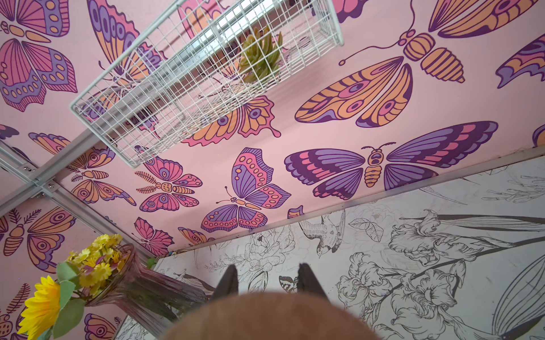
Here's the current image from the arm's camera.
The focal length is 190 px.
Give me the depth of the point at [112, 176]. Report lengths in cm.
51.6 cm
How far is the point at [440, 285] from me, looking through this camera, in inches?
10.6 in
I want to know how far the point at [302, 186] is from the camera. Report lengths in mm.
462 mm
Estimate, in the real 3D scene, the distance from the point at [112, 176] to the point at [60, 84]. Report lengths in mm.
223 mm
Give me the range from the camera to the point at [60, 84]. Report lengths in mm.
386 mm
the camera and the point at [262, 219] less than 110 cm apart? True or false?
True
